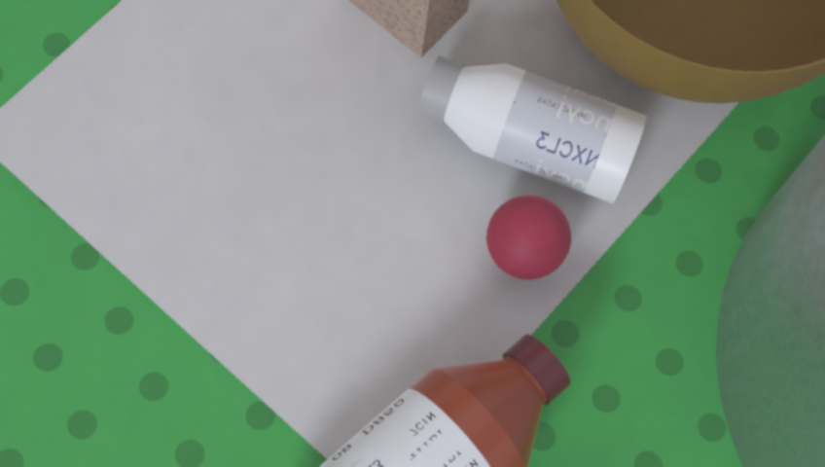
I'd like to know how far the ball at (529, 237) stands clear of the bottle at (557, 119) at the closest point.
approx. 0.5 inches
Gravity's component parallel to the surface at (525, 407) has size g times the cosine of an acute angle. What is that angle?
approx. 46 deg
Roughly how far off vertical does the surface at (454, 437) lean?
approx. 89 deg
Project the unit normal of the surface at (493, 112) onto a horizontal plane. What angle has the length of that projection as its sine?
approx. 29 deg
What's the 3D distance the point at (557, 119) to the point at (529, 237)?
approx. 2.3 inches
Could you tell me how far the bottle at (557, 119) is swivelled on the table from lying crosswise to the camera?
approx. 21 deg
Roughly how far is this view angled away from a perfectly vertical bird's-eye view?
approx. 20 deg
